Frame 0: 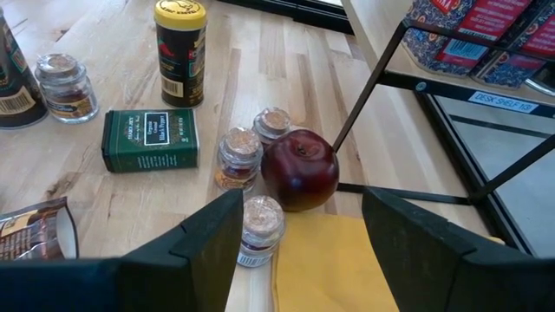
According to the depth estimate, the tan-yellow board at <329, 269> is 0.241 metres from the camera.
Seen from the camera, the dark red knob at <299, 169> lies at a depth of 0.226 metres.
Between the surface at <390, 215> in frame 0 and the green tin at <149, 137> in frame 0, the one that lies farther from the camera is the green tin at <149, 137> in frame 0.
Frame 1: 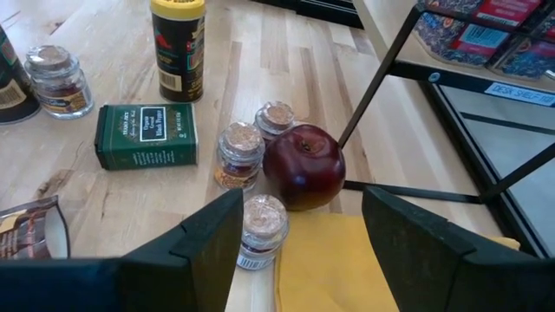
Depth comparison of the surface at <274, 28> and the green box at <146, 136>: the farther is the surface at <274, 28>.
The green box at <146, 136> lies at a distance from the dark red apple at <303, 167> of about 0.138 metres.
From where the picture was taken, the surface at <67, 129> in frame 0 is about 0.277 metres away.
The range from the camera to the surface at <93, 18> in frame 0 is 0.409 metres.
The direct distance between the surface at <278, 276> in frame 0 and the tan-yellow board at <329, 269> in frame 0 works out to 0.046 metres.
